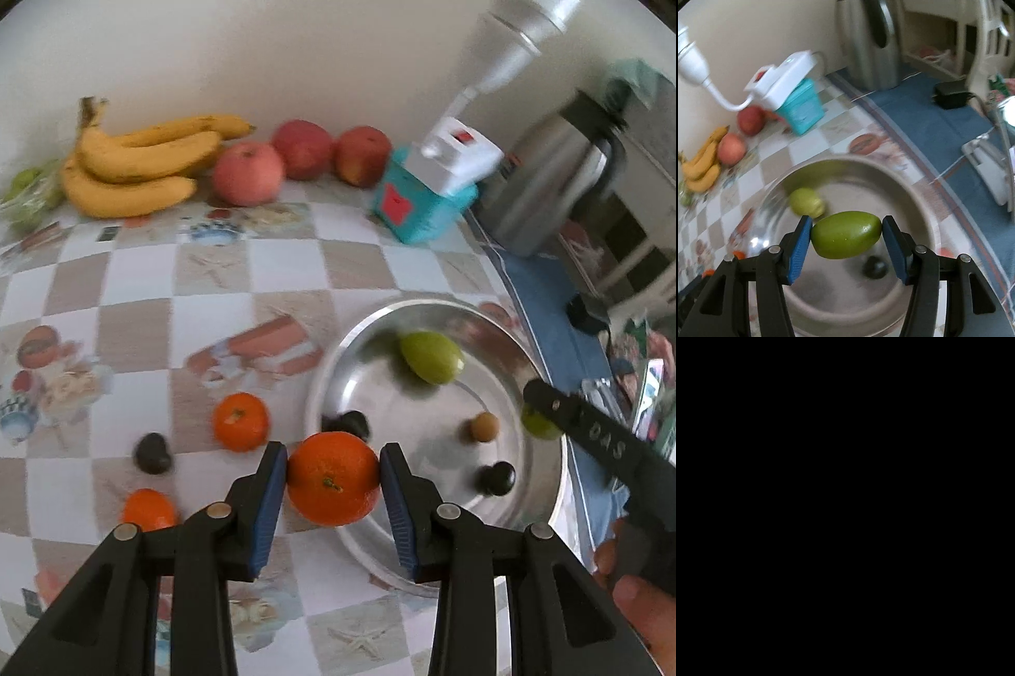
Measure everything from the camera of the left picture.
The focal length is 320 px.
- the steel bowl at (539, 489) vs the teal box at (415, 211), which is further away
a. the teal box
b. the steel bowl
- a.
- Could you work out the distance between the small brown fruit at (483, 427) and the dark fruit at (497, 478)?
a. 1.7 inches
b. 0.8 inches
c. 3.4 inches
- a.
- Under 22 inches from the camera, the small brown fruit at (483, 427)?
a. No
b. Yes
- b.
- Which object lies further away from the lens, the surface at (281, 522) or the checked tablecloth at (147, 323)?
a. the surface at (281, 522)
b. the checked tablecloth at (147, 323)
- b.
